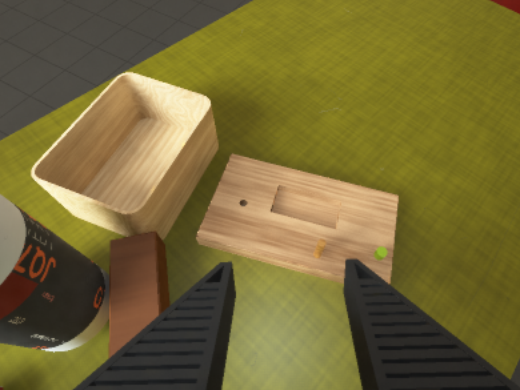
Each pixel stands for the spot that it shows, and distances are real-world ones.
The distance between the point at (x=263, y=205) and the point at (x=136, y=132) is 11.2 centimeters.
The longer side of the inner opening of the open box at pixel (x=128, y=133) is 8.4 centimeters.
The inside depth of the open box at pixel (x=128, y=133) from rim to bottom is 4.2 centimeters.
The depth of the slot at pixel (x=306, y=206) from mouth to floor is 0.7 centimeters.
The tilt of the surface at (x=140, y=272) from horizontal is 0°.
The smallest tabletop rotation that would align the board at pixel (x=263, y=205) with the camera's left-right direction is 17°.
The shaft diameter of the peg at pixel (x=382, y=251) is 0.6 centimeters.
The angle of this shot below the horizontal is 62°.
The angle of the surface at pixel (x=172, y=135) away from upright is 90°.
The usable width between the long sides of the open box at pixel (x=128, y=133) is 6.2 centimeters.
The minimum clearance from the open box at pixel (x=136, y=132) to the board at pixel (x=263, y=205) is 1.5 centimeters.
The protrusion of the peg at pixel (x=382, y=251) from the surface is 0.6 centimeters.
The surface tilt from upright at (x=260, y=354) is 90°.
